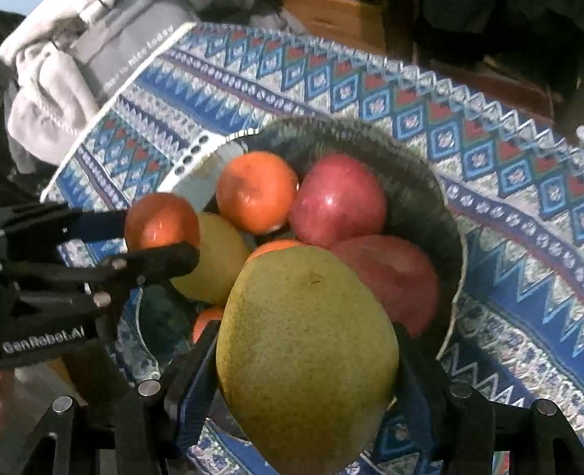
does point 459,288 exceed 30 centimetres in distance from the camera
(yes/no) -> no
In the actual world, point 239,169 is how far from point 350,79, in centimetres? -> 15.2
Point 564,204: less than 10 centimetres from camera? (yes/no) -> no
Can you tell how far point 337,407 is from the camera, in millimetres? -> 73
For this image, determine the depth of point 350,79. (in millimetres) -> 283
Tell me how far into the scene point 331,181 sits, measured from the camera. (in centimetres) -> 19.5
